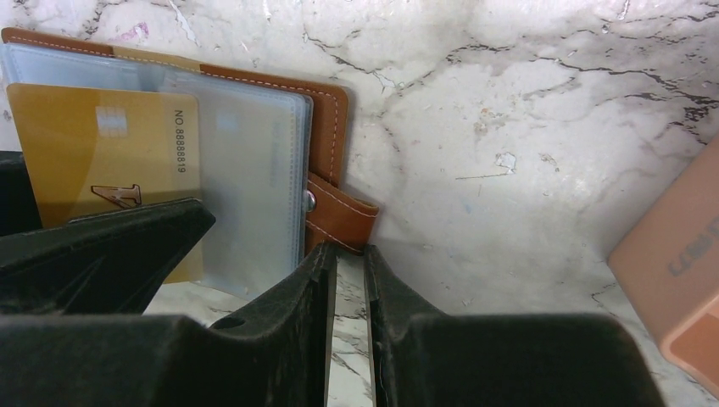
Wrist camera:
To line the gripper up with the marble located at (535, 103), it needs to move 6.0 cm to the right.
For the fingers to line up with the gold card located at (111, 144), the hand should shift 8.4 cm to the left.
The gold card located at (111, 144) sits 13.0 cm from the camera.
